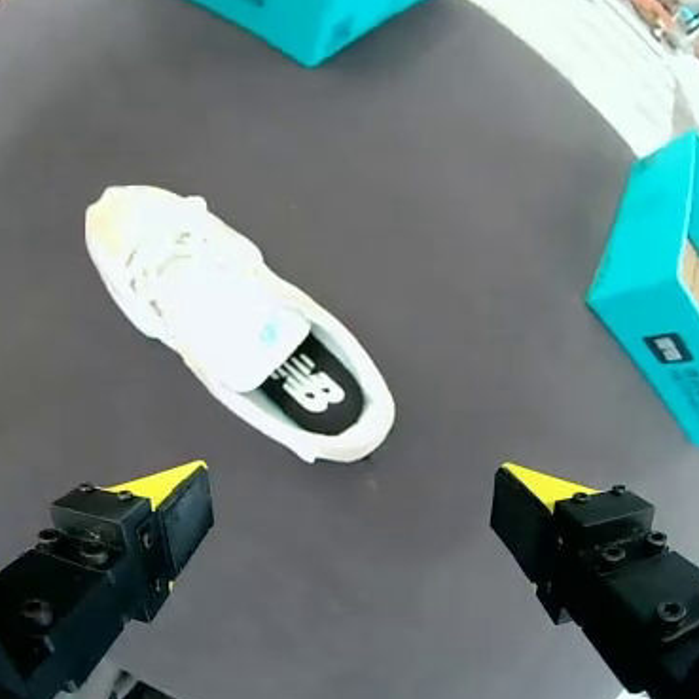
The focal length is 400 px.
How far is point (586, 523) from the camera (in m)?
0.064
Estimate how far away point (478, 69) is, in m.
0.430
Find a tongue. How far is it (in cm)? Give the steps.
Pixel: (228, 324)
Edges: (193, 359), (252, 280)
Apparent size = √((252 - 193)² + (359 - 280)²) = 99 px
Real size ≈ 6.1 cm
Depth = focal length × real size / apparent size = 400 × 6.1 / 99 = 24.6 cm
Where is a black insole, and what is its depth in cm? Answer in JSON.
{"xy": [313, 389], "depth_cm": 29.4}
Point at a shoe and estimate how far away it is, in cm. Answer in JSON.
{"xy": [182, 275], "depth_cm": 23.9}
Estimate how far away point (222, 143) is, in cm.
34.1
